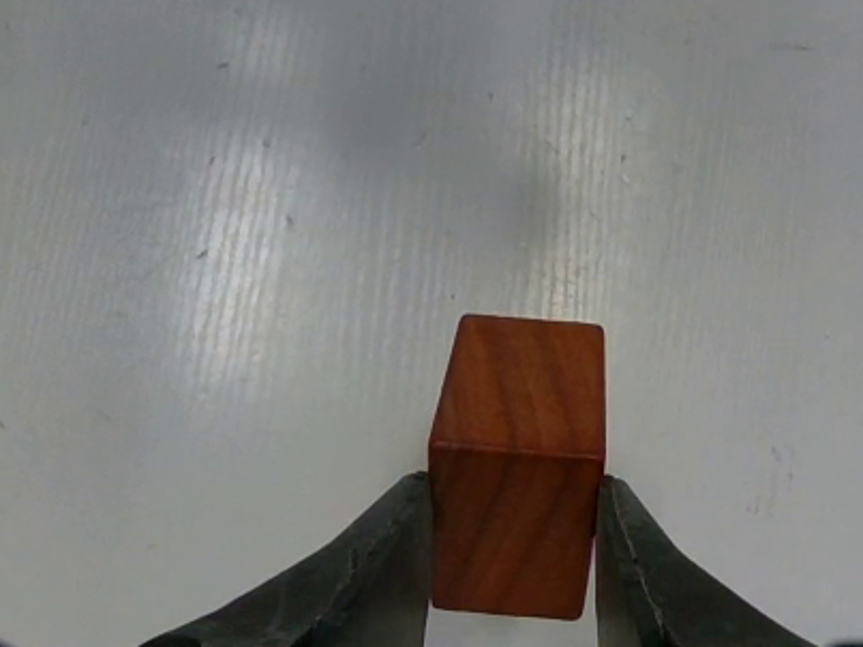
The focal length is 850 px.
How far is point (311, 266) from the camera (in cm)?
30.3
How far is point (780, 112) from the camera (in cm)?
33.0
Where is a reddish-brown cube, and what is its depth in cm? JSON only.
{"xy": [519, 459], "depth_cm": 13.9}
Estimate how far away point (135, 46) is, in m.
0.305
